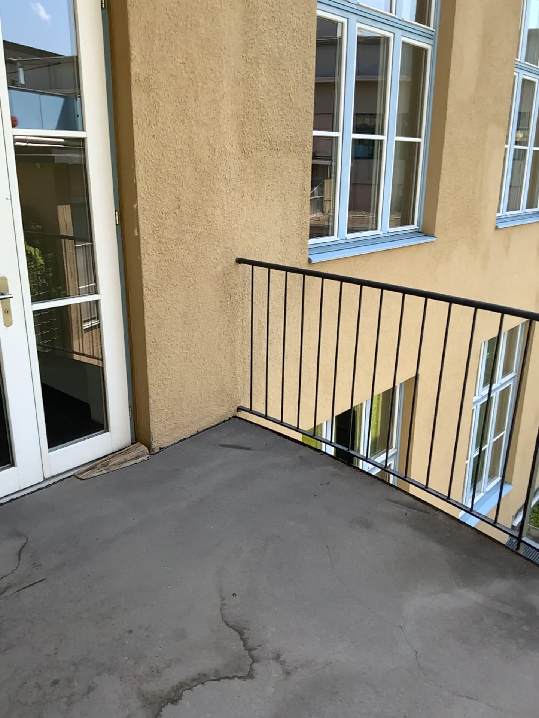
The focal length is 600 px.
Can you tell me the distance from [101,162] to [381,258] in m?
2.68

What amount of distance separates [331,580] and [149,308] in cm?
165

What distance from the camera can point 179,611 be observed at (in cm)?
218

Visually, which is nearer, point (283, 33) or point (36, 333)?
point (36, 333)

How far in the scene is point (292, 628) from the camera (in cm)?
212

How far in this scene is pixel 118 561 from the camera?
2459 millimetres

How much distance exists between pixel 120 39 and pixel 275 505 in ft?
7.63

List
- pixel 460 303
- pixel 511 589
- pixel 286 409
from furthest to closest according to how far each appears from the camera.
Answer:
pixel 286 409 → pixel 460 303 → pixel 511 589

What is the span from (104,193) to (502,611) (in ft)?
8.35

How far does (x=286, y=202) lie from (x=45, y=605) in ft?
8.67

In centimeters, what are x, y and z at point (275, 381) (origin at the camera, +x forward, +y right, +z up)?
(409, 5, -21)

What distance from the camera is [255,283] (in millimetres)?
3730

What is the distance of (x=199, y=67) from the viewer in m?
3.05

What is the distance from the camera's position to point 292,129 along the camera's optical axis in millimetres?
3693

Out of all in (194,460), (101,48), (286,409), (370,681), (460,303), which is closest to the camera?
(370,681)

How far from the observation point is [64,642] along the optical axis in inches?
80.7

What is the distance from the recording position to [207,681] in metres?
1.89

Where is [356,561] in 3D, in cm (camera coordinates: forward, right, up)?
(247, 36, -87)

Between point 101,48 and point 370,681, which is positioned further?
point 101,48

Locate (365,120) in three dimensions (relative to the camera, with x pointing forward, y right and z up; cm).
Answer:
(486, 78, 187)

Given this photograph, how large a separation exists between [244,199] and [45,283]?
126 centimetres

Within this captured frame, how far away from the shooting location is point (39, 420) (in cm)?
296
